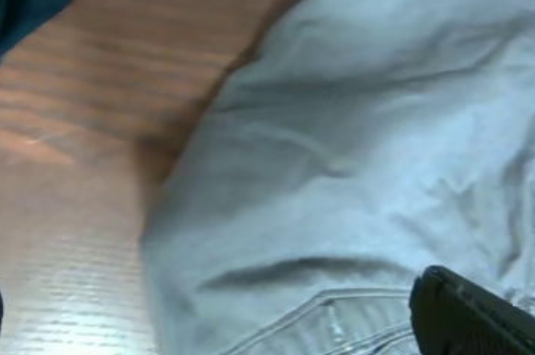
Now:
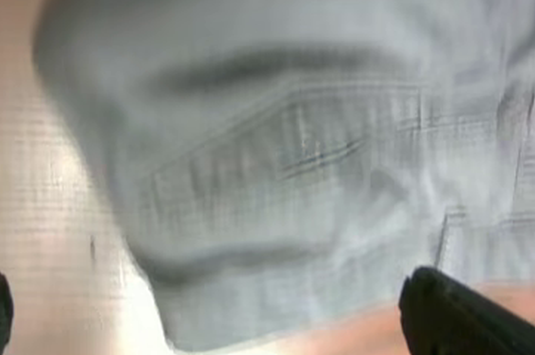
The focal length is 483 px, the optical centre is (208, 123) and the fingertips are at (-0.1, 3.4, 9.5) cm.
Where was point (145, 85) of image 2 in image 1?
[210, 284]
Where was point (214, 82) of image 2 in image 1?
[263, 283]
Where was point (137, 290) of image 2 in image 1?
out of view
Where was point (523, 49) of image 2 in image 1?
[508, 261]
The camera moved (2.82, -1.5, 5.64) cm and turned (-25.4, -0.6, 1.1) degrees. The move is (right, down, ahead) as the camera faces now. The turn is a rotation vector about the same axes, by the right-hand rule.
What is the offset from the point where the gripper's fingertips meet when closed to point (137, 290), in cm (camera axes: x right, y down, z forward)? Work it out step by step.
In image 1: out of view, so can't triangulate
Estimated depth: about 23.7 cm
Right of the camera = (x - centre x) * depth / focal length = (137 - 208) * 23.7 / 483 = -3.5 cm
Down from the camera = (y - centre y) * depth / focal length = (290 - 123) * 23.7 / 483 = 8.2 cm
From the fingertips = (right, down, depth) - fingertips = (-3.5, 8.2, 23.7) - (-0.1, 3.4, 9.5) = (-3.4, 4.8, 14.2) cm
Would closing now pinch that exact spot? no
